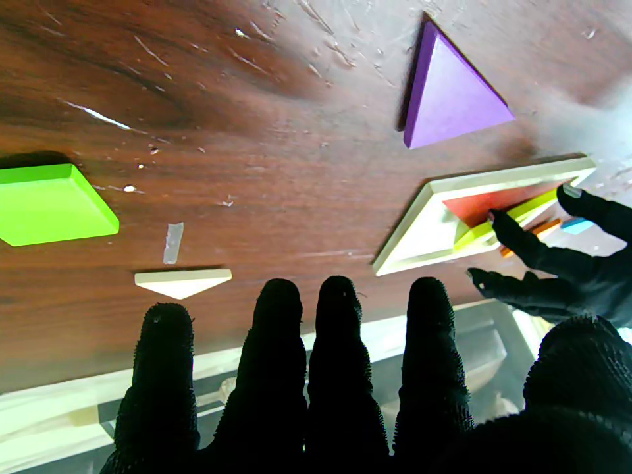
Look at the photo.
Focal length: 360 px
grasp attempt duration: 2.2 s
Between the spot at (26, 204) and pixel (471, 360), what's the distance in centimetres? ~90.2 cm
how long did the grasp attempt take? 2.2 s
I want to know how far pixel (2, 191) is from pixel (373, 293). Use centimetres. ~43.6 cm
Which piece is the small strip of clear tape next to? The tape is next to the small cream triangular piece.
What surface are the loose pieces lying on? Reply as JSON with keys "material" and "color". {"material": "wood", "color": "brown"}
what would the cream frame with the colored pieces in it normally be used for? Fitting shape puzzle pieces into
